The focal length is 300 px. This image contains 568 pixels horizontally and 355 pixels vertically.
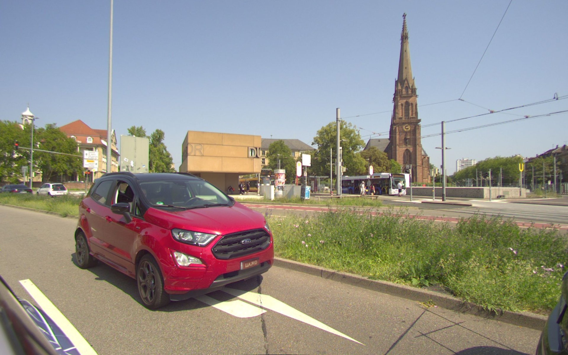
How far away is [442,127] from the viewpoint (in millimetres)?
26976

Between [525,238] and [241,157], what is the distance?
110 ft

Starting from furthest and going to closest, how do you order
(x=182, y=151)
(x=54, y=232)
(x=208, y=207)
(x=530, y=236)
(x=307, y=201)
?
(x=182, y=151) → (x=307, y=201) → (x=54, y=232) → (x=530, y=236) → (x=208, y=207)

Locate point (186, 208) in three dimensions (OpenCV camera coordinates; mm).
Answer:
(-1211, 405, 3826)

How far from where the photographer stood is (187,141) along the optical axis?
115 ft

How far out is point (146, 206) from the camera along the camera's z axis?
3.74 meters

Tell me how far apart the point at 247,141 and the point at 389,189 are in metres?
18.9

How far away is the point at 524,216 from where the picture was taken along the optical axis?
572 inches

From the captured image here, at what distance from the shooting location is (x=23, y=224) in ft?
35.5

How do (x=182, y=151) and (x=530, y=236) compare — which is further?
(x=182, y=151)

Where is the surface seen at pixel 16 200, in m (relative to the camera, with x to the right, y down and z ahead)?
(-17.39, 1.54, 19.47)

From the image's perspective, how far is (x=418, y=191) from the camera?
1779 inches

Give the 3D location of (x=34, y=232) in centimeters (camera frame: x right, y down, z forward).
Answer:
(-753, 166, 908)

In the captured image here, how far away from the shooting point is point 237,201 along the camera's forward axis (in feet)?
15.2

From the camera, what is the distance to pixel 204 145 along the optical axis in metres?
35.6

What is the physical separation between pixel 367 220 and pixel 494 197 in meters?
38.9

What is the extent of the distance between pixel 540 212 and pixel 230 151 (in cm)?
2930

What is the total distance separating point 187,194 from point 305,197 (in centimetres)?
1527

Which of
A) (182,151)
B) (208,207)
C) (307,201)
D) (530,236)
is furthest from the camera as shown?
(182,151)

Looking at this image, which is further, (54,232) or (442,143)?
(442,143)

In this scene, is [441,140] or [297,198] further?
[441,140]

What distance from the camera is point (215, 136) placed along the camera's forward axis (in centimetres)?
3612

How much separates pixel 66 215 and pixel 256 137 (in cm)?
2679
